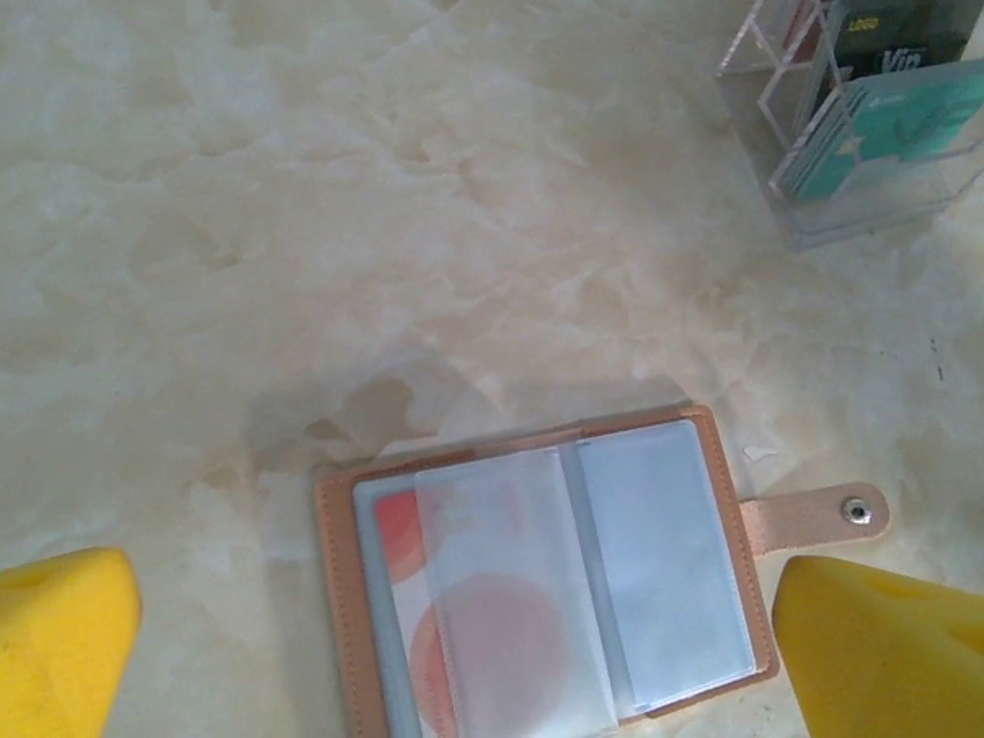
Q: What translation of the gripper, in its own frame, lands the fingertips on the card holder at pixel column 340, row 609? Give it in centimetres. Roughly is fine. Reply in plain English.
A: Using the gripper's own axes, the move from the fingertips to the card holder at pixel column 340, row 609 is 4 centimeters left, 9 centimeters down and 8 centimeters forward.
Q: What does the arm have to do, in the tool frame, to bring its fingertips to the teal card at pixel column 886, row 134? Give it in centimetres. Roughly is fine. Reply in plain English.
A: The hand-frame displacement from the fingertips to the teal card at pixel column 886, row 134 is 19 centimeters right, 4 centimeters up and 22 centimeters forward.
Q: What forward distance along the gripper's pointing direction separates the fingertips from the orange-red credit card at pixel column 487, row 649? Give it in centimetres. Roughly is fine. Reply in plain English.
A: Ignoring sideways offset, the orange-red credit card at pixel column 487, row 649 is ahead of the fingertips along the gripper's pointing direction by 8 centimeters.
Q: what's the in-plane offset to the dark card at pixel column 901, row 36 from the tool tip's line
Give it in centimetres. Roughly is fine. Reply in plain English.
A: To aim the arm at the dark card at pixel column 901, row 36, jog it 19 centimeters right and 7 centimeters up.
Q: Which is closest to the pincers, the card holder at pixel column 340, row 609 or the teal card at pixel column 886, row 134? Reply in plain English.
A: Given the card holder at pixel column 340, row 609 and the teal card at pixel column 886, row 134, the closer one to the gripper is the card holder.
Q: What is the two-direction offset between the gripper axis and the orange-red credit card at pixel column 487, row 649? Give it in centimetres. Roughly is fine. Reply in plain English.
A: To center the orange-red credit card at pixel column 487, row 649 on the tool axis, the gripper moves 1 centimeter right and 11 centimeters down.
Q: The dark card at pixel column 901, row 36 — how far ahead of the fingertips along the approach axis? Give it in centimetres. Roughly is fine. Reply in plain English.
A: The along-axis distance from the fingertips to the dark card at pixel column 901, row 36 works out to 23 centimeters.
